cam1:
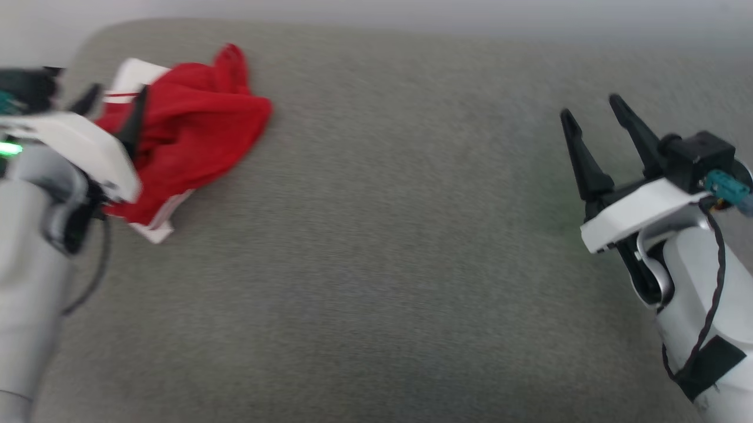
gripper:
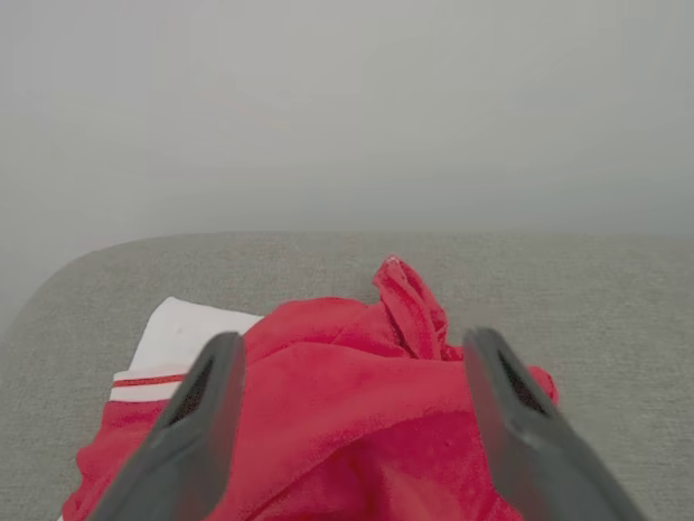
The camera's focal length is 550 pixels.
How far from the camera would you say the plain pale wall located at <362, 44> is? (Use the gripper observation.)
17.4 in

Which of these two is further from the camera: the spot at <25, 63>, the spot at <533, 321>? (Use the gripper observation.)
the spot at <25, 63>

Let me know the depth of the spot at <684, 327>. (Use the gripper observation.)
12.8 in

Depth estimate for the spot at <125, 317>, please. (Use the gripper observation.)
15.1 in

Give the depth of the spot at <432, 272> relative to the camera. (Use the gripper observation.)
14.9 in

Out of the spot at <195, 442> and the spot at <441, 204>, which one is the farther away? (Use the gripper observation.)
the spot at <441, 204>

